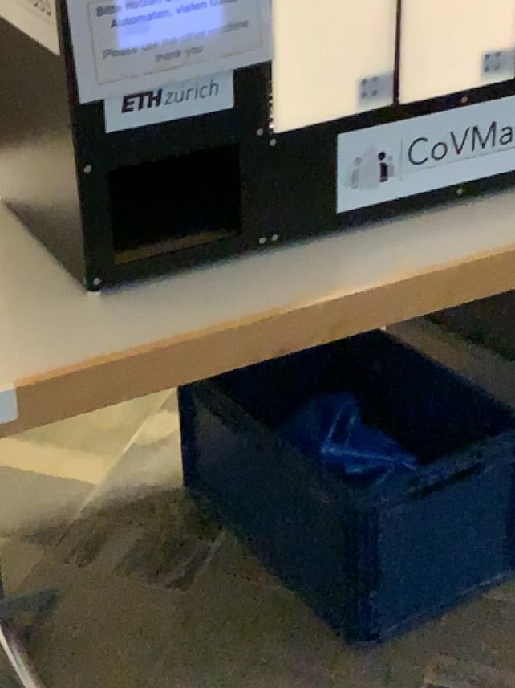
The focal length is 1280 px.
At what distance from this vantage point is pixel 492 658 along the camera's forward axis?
228 centimetres

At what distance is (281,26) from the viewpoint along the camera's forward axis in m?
1.82

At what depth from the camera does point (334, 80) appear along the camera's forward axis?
1.90 m

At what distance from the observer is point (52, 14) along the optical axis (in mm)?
1670

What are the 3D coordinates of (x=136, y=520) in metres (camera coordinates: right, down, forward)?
(-0.25, 0.35, 2.63)

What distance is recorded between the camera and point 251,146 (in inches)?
73.5

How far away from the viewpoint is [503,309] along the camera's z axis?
2.58 metres

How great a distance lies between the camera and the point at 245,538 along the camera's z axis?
2503 mm

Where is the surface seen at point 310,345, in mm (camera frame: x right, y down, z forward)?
(79, 1, 1938)

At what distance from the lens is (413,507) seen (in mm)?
2299

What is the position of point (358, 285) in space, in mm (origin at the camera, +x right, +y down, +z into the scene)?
(148, -86, 1890)

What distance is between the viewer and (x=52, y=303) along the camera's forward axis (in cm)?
183
